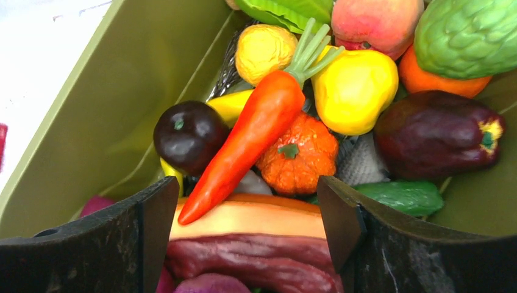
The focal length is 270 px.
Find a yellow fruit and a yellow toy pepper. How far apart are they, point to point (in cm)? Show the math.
Yellow fruit: pixel (266, 44), depth ≈ 22.0 cm
Yellow toy pepper: pixel (356, 83), depth ≈ 20.7 cm
Offset across the image ≈ 7.9 cm
Depth offset = 22.0 - 20.7 = 1.3 cm
Straight-line distance = sqrt(offset across the image^2 + depth offset^2) = sqrt(7.9^2 + 1.3^2) = 8.0 cm
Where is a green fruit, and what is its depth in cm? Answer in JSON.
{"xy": [466, 33], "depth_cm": 15.9}
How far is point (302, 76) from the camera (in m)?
0.21
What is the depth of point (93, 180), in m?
0.21
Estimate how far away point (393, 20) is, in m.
0.20
